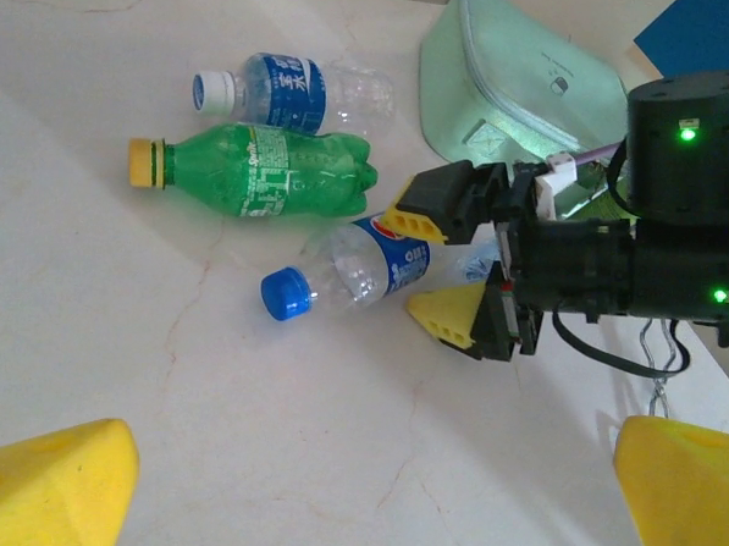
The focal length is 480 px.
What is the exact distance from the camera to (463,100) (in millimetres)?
450

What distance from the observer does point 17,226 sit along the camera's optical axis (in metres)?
0.268

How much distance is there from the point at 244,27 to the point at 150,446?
37.6cm

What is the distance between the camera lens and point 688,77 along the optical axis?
232mm

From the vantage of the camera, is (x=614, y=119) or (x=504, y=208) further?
(x=614, y=119)

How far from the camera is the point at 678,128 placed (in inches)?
8.26

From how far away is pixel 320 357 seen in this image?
319 millimetres

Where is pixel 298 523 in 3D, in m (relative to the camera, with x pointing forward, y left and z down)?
(0.264, 0.036, 0.137)

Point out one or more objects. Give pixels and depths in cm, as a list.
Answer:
- mint-green pouch [514,82]: 45.9 cm
- blue cap [286,294]: 28.5 cm
- white cap [217,92]: 33.0 cm

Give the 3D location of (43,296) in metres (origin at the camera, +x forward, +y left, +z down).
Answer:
(0.258, 0.173, 0.012)

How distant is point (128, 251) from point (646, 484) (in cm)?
28.8

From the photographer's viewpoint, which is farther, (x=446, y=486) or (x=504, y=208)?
(x=446, y=486)

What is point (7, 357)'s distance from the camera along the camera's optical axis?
0.778ft

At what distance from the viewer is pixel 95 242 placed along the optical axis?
11.21 inches

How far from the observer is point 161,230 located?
30.9 centimetres

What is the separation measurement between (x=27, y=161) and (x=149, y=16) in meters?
0.183

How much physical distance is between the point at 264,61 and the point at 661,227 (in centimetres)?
27.6

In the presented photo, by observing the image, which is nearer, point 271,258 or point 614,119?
point 271,258
